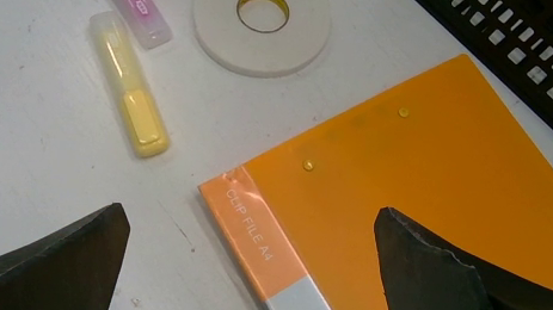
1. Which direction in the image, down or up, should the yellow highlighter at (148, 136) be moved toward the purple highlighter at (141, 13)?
up
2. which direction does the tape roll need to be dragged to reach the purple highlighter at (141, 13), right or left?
left
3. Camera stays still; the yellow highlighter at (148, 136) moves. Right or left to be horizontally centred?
right
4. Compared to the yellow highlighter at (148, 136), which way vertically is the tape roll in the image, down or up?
up
